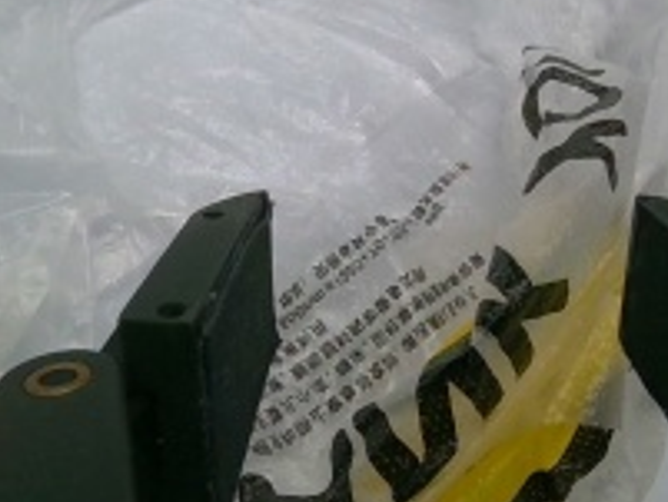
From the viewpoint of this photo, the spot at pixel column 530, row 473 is 11.2 cm away.
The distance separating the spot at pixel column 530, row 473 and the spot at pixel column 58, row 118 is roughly 12.8 cm.
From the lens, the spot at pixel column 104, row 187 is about 16.0 cm away.
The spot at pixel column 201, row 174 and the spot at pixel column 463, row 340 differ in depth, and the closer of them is the spot at pixel column 463, row 340.
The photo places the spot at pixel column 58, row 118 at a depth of 16.8 cm.
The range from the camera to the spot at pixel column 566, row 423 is 11.3 cm.
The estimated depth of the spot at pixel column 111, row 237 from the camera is 15.2 cm.
